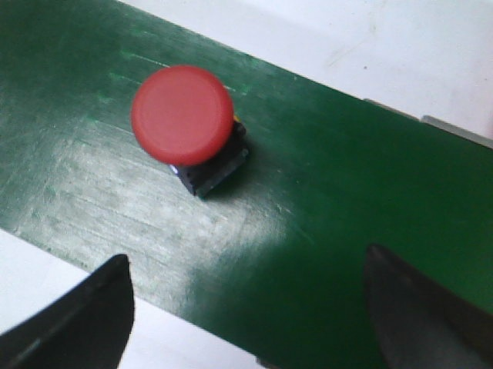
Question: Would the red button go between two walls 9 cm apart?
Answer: Yes

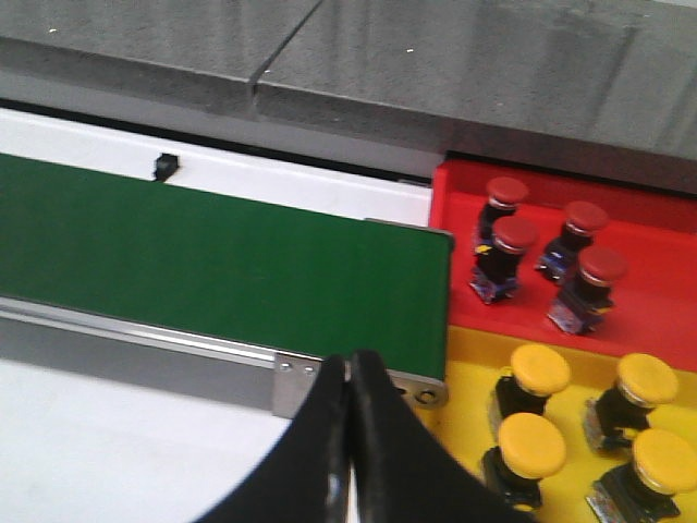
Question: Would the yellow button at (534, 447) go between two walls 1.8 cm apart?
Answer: No

